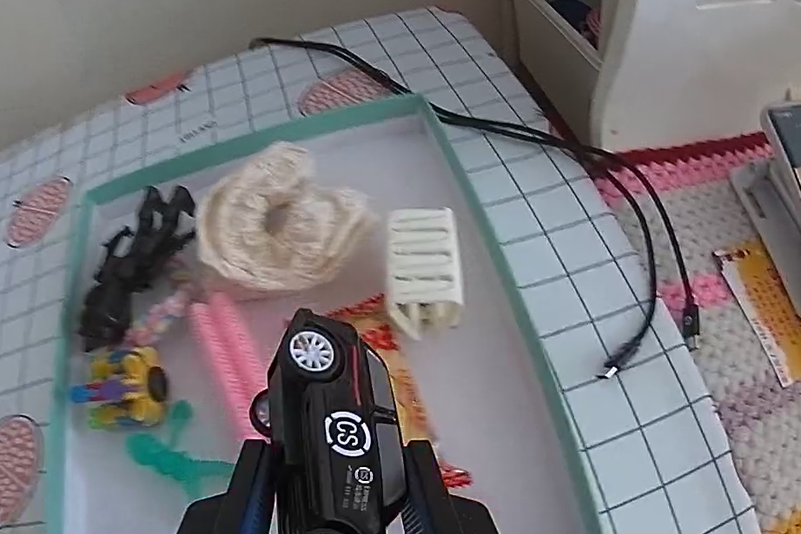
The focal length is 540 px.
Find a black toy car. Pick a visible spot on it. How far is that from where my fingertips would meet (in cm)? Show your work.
Where the fingertips would meet: pixel (334, 463), depth ~ 12.9 cm
Black toy car: pixel (327, 414), depth ~ 10.8 cm
Forward = object depth - fingertip depth = 10.8 - 12.9 = -2.1 cm
Right of the fingertips ~ -0.2 cm
Down from the fingertips ~ -1.7 cm
Distance = sqrt(forward**2 + right**2 + down**2) = sqrt((-2.1)**2 + (-0.2)**2 + (-1.7)**2) = 2.7 cm
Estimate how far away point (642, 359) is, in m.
0.224
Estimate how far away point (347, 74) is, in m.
0.382
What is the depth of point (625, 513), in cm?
19.2
